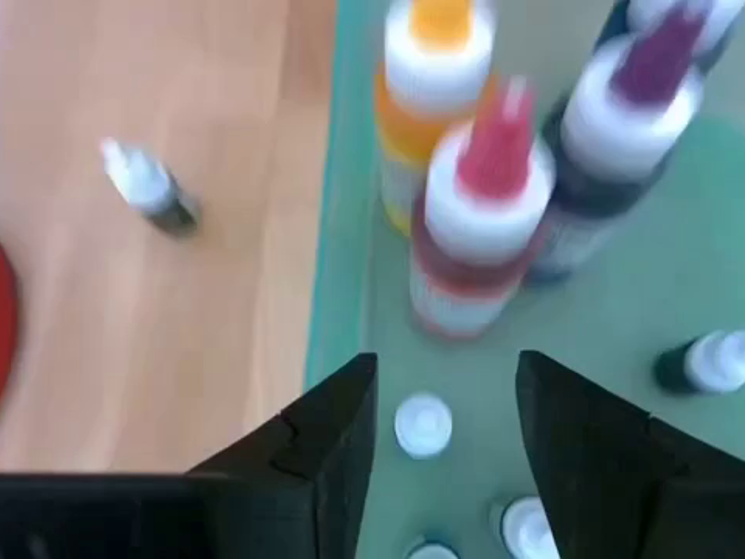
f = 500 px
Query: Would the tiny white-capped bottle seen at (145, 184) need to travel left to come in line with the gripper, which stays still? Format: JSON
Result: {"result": false}
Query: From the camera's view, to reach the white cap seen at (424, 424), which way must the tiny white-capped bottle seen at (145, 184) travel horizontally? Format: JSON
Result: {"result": "right"}
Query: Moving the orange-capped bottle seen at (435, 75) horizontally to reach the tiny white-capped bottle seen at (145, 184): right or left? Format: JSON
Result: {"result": "left"}
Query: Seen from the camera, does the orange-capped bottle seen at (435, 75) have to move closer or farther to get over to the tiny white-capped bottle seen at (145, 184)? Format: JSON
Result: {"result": "farther"}
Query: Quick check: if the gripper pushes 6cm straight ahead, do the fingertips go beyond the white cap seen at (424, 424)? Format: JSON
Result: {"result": true}
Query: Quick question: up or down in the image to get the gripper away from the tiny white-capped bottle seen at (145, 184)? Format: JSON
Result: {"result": "down"}
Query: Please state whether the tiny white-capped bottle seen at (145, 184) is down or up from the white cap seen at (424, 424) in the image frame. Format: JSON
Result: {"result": "up"}
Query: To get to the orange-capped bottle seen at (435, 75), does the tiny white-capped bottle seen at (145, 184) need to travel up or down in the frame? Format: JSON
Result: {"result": "up"}
